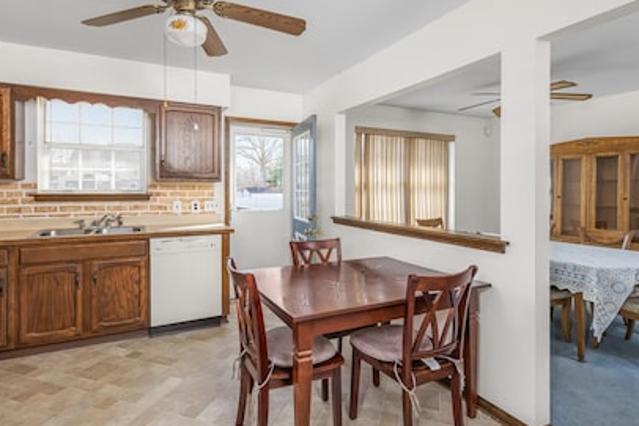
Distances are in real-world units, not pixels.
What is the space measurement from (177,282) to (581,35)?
3.79m

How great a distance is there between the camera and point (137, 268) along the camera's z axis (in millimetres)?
3430

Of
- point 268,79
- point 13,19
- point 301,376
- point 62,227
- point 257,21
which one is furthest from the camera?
point 268,79

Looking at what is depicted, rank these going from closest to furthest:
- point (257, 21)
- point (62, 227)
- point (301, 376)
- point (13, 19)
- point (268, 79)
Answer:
point (301, 376) → point (257, 21) → point (13, 19) → point (62, 227) → point (268, 79)

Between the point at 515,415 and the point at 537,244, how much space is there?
3.11ft

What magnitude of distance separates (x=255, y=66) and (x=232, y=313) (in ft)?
8.21

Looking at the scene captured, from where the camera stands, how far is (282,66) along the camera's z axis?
12.8 feet

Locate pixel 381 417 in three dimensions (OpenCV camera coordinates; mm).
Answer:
(356, 1180, 2290)

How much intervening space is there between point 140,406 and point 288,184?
3088mm

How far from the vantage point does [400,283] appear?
2271 mm

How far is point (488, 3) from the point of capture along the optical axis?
7.89ft

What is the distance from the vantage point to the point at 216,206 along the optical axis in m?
4.38

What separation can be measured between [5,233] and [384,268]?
3.10 metres

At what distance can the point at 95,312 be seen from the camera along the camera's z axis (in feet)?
10.7

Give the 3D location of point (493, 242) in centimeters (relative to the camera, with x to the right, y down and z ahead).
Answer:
(99, 17, 231)

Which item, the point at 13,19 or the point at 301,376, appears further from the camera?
the point at 13,19

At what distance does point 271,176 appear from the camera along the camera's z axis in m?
4.94

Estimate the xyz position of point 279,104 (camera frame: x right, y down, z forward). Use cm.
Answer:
(-48, -128, 484)

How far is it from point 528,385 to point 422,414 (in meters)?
0.60

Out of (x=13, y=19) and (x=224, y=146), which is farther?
(x=224, y=146)

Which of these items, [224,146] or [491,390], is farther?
[224,146]

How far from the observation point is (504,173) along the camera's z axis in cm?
231

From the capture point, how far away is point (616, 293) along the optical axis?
113 inches
